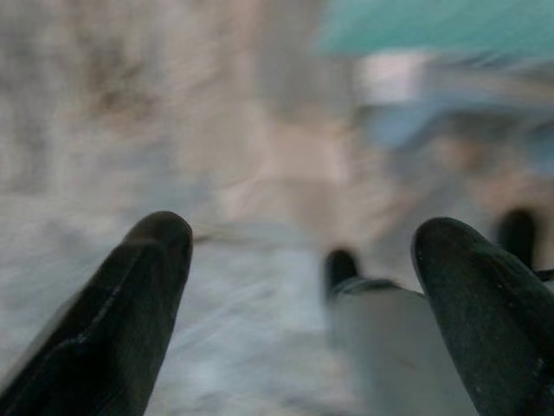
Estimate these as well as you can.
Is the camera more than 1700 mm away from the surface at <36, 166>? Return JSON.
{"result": false}
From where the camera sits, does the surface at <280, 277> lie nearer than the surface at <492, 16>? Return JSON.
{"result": false}
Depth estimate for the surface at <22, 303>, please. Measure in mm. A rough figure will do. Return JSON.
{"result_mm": 860}
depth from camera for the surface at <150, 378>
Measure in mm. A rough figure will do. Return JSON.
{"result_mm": 72}
